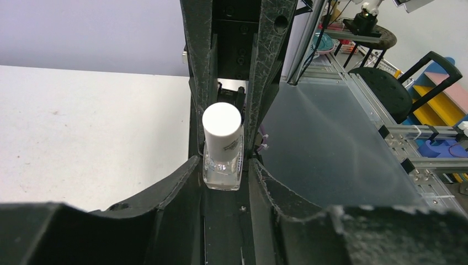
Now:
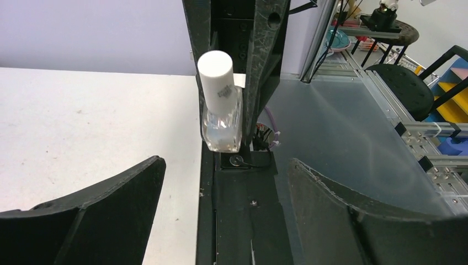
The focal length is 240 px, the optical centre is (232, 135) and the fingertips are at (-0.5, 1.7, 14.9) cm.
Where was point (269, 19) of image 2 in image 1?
[275, 22]
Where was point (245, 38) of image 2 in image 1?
[245, 42]
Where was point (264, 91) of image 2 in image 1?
[264, 100]
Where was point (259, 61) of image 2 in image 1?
[264, 68]
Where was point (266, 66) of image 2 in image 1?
[270, 73]
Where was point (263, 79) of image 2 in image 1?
[266, 87]
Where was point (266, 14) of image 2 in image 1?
[273, 17]
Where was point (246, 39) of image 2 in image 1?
[248, 43]
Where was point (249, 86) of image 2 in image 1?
[252, 95]
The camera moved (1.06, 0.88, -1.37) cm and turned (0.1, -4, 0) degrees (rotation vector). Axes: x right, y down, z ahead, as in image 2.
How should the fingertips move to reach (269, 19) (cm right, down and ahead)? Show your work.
Match in image 1: (275, 22)
Lens distortion: small
Corrected for the turn = (275, 22) rotated by (-0.1, 4, 0) degrees = (292, 21)
Parallax in x = 292 - 269 = 23 px
Pixels from centre = 292 - 232 = 60 px
Depth = (focal length * move right - pixels from centre * move ahead) / parallax = (240 * 1.06 - 60 * (-1.37)) / 23 = (254.4 - (-82.2)) / 23 = 336.6 / 23 = 14.6 cm
Right of the camera = (x - centre x) * depth / focal length = (269 - 232) * 14.6 / 240 = 2.3 cm
Down from the camera = (y - centre y) * depth / focal length = (19 - 135) * 14.6 / 240 = -7.1 cm
Offset = (right, down, depth) - fingertips = (2.3, -7.1, 14.6) - (-0.5, 1.7, 14.9) = (2.8, -8.8, -0.3) cm
Would the fingertips close on that exact spot? no
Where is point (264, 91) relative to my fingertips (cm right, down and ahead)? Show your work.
Match in image 1: (264, 100)
Lens distortion: small
Corrected for the turn = (264, 100) rotated by (-0.1, 4, 0) degrees = (281, 100)
Parallax in x = 281 - 264 = 17 px
Pixels from centre = 281 - 232 = 49 px
Depth = (focal length * move right - pixels from centre * move ahead) / parallax = (240 * 1.06 - 49 * (-1.37)) / 17 = (254.4 - (-67.13)) / 17 = 321.53 / 17 = 18.9 cm
Right of the camera = (x - centre x) * depth / focal length = (264 - 232) * 18.9 / 240 = 2.5 cm
Down from the camera = (y - centre y) * depth / focal length = (91 - 135) * 18.9 / 240 = -3.5 cm
Offset = (right, down, depth) - fingertips = (2.5, -3.5, 18.9) - (-0.5, 1.7, 14.9) = (3.0, -5.2, 4.0) cm
Would the fingertips close on that exact spot? no
